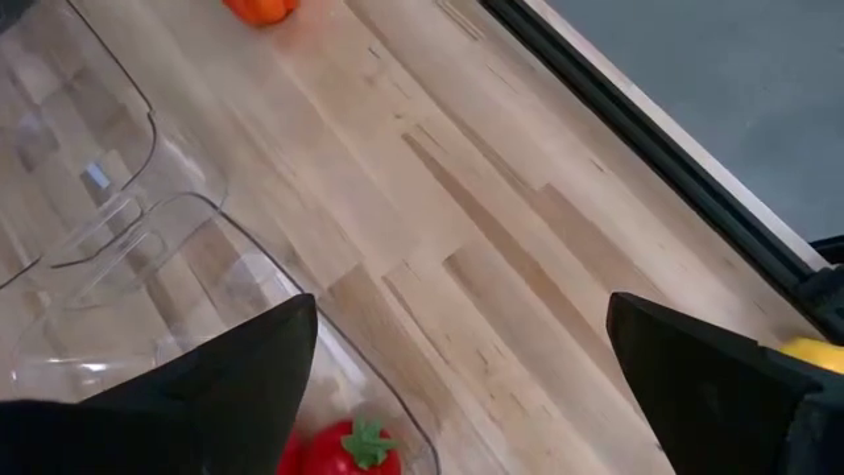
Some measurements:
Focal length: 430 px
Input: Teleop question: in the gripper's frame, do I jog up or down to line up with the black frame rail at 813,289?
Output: Down
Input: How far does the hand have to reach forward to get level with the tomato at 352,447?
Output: 11.6 centimeters
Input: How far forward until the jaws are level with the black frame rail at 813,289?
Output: 17.4 centimeters
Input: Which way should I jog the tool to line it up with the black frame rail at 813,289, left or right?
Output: Right
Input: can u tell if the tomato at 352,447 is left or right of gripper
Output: Left
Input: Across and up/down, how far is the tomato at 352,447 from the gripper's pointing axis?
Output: Left: 6.1 centimeters; down: 16.9 centimeters
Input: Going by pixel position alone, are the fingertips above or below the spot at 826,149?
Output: Below
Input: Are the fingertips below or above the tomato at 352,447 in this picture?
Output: Above
